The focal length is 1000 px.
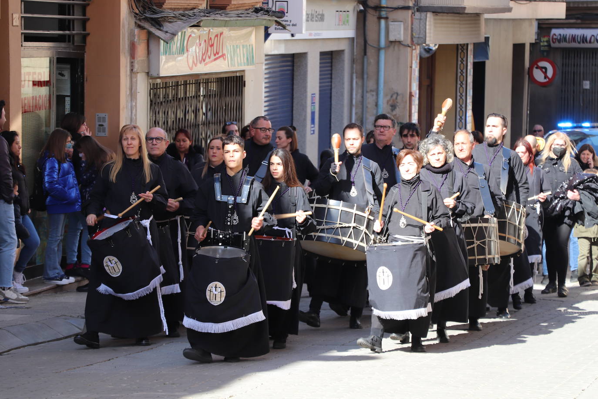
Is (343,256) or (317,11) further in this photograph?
(317,11)

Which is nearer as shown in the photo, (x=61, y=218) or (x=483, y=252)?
(x=483, y=252)

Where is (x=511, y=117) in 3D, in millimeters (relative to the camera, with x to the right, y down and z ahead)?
(6368, -2462, 29891)

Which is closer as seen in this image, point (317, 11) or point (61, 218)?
point (61, 218)

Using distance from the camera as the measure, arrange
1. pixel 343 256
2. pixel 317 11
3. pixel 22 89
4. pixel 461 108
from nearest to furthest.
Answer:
pixel 343 256
pixel 22 89
pixel 317 11
pixel 461 108

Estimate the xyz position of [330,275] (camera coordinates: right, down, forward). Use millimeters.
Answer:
(295, 724, 9438)

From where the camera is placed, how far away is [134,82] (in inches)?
471

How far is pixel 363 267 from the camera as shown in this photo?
9.41m

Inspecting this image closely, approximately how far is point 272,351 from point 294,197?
1287 millimetres

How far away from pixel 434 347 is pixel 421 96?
54.9 feet

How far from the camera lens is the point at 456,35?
22094mm

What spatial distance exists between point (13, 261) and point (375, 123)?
3.92 m

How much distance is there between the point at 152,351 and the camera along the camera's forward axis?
817 centimetres

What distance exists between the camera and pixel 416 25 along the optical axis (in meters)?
20.3

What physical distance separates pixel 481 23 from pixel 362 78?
5.03 metres

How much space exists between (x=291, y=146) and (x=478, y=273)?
2459 mm

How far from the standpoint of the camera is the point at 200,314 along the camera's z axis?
7457 mm

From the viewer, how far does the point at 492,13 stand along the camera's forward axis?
81.1ft

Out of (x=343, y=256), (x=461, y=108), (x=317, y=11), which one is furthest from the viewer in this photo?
(x=461, y=108)

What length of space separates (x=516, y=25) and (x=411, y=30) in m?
9.75

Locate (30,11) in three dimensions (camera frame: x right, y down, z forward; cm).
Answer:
(-296, -207, 1097)

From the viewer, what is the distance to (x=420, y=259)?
25.7 ft

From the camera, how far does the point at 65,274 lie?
1084 centimetres
